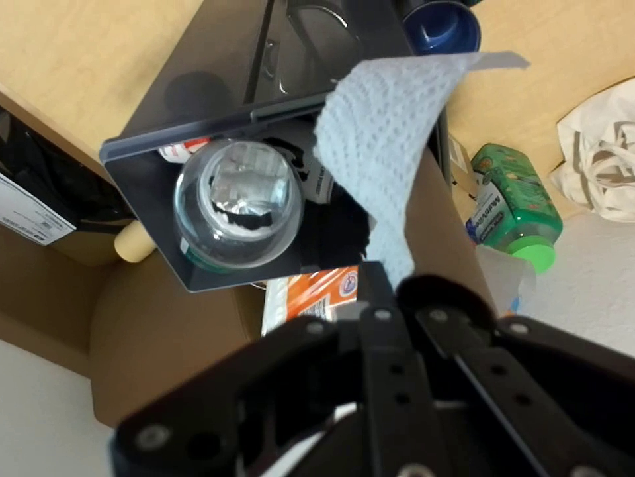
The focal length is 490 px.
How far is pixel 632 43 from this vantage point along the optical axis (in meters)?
0.631

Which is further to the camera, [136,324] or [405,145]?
[136,324]

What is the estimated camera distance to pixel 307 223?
1.258ft

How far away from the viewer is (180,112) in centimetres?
32.4

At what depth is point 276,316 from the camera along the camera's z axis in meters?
0.683

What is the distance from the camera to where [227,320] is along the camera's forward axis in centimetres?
99.6

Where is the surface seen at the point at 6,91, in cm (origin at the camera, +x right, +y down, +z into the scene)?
(-43.4, -20.5, 65.8)

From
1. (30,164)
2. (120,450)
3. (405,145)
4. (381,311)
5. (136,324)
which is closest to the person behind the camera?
(120,450)

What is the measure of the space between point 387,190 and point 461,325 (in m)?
0.055

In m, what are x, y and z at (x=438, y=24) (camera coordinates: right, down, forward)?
(0.132, -0.235, 0.541)

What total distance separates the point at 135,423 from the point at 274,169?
218 millimetres

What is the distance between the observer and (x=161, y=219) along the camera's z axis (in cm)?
35.6

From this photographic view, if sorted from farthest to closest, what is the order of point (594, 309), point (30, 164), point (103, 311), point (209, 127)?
point (103, 311) > point (30, 164) > point (594, 309) > point (209, 127)

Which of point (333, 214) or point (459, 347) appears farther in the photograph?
point (333, 214)

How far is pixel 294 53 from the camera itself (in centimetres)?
36.8

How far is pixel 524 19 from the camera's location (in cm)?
60.9

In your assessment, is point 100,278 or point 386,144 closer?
point 386,144

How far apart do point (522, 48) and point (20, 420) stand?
133.0 centimetres

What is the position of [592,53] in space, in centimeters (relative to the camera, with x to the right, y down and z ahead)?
(35.0, -23.6, 63.8)

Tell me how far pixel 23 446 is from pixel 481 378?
1.379 m

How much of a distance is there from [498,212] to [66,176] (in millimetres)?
929

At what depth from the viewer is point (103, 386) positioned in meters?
1.215

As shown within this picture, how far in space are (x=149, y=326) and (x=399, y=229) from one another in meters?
1.104
